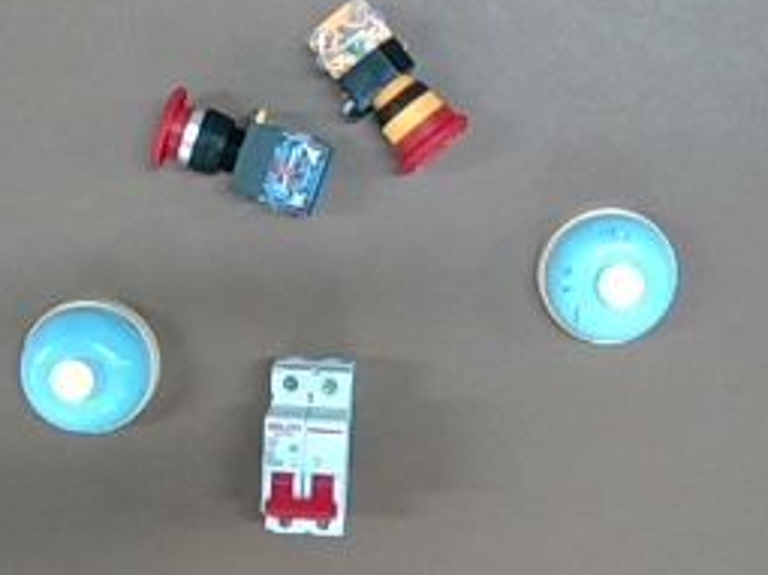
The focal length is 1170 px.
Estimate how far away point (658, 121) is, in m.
0.547
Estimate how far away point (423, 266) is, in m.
0.556
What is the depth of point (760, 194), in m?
0.552
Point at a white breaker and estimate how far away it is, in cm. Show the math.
Pixel: (305, 428)
Opposite edges: (301, 534), (311, 360)
Span in pixels = √((311 − 301)² + (534 − 360)²) = 174 px
Real span ≈ 7.7 cm
Distance = focal length × real span / span in pixels = 1170 × 7.7 / 174 = 51.8 cm
